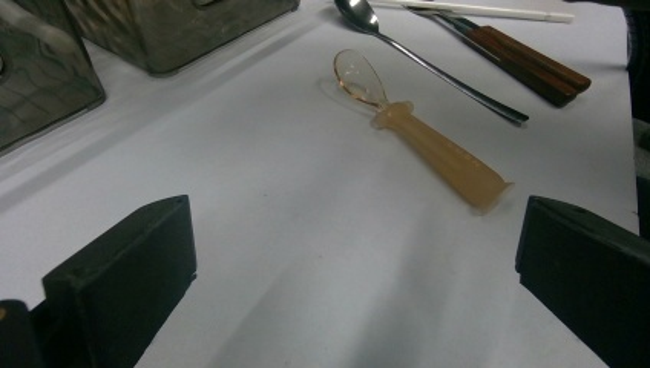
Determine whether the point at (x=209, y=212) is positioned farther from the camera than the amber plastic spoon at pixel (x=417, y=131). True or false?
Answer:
False
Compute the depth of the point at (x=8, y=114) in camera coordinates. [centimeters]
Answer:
14.8cm
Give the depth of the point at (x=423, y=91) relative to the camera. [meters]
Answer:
0.227m
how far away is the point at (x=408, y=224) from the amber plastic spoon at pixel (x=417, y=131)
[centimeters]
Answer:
5.9cm
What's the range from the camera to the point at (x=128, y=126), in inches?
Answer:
6.9in
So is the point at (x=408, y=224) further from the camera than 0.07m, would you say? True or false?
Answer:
True
